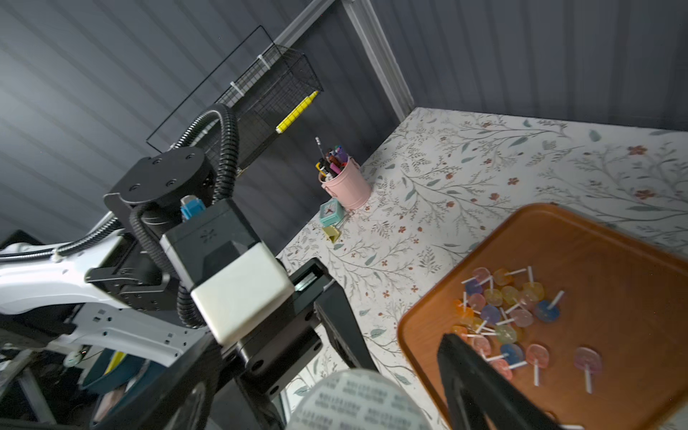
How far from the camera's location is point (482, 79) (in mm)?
516

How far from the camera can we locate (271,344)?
148 mm

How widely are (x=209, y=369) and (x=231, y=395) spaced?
0.061 metres

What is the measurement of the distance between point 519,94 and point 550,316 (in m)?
0.399

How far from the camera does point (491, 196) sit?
1.421 ft

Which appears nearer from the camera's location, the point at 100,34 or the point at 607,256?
the point at 607,256

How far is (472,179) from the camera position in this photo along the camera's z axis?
0.476m

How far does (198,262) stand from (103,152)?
658mm

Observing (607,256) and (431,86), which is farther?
(431,86)

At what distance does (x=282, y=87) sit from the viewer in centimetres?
61.5

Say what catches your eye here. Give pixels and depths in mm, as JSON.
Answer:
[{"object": "tray", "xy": [558, 230], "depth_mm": 339}]

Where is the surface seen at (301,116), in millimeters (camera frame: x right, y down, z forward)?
(-90, -250, 685)

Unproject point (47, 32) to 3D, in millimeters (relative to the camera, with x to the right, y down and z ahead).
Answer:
(-524, -306, 440)

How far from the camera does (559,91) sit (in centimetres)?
41.8

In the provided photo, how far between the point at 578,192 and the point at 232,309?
1.579ft

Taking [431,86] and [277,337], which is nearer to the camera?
[277,337]

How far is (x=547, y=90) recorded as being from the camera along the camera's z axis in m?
0.431

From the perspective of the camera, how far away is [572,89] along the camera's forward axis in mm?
399
